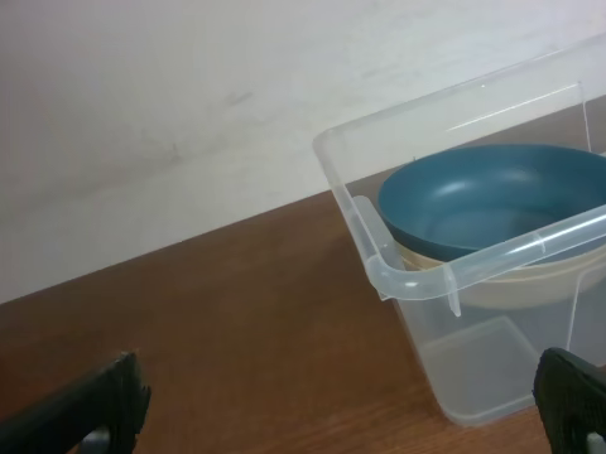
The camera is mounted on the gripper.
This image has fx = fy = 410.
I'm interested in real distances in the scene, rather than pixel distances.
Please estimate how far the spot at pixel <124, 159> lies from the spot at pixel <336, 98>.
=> Approximately 0.31 metres
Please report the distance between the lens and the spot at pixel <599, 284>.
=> Approximately 0.20 metres
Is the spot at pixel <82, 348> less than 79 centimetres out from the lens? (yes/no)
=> Yes
